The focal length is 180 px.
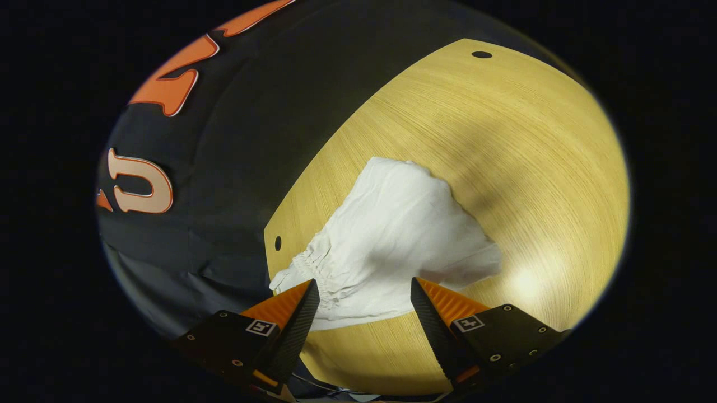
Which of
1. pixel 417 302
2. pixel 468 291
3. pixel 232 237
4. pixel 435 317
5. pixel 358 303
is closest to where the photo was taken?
pixel 435 317

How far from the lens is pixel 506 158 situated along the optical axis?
0.164 metres

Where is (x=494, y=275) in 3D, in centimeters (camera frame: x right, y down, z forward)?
(15.4, 9.0, 14.5)

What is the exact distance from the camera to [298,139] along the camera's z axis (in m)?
0.409

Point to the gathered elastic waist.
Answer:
[313, 263]

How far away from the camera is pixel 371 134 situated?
0.352 m

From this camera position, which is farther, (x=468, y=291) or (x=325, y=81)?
(x=325, y=81)

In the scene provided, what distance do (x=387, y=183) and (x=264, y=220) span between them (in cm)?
57.5

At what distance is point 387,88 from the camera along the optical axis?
35.9cm

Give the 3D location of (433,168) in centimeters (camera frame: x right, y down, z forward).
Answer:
(10.7, -6.1, 23.9)

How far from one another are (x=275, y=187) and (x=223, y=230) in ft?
0.940

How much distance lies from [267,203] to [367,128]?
1.393ft

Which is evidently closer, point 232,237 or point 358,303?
point 358,303

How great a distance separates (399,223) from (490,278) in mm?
137

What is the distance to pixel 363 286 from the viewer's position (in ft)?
0.707

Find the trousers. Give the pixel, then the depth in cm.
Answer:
(403, 235), 19.3 cm

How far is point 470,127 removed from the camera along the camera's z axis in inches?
8.11

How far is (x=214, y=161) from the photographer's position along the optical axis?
31.1cm

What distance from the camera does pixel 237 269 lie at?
590 mm
